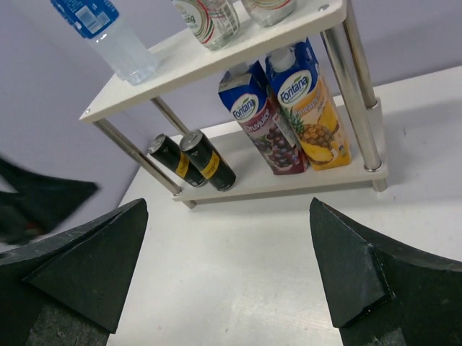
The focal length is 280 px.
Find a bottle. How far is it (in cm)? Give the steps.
Pixel: (98, 23)
Edges: (91, 46), (122, 18)
Apparent size = √((122 − 91)² + (46 − 18)²) = 42 px
True size ≈ 6.6 cm
Depth = focal length × true size / apparent size = 280 × 6.6 / 42 = 44.0 cm
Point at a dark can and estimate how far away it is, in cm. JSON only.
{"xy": [196, 145], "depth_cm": 54.0}
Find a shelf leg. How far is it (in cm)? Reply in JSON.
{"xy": [108, 129], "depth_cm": 57.3}
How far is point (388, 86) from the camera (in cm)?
66.6
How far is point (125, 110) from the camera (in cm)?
103.3
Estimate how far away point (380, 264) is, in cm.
7.4
